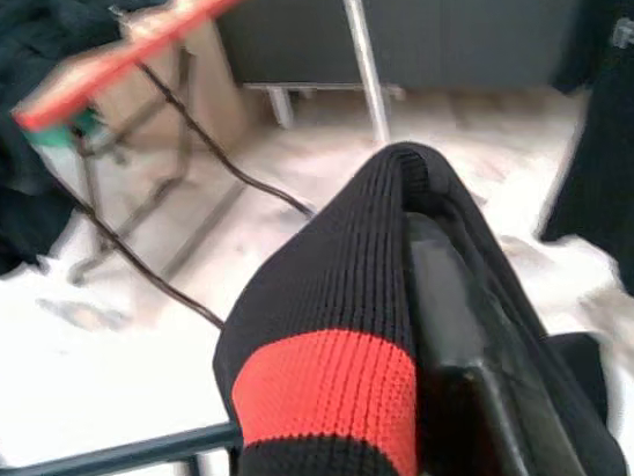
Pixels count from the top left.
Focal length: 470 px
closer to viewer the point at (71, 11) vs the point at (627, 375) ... point at (71, 11)
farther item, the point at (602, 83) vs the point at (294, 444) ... point at (602, 83)
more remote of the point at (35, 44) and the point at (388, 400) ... point at (35, 44)
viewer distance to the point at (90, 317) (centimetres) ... 127.6
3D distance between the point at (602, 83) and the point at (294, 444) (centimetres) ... 81.5
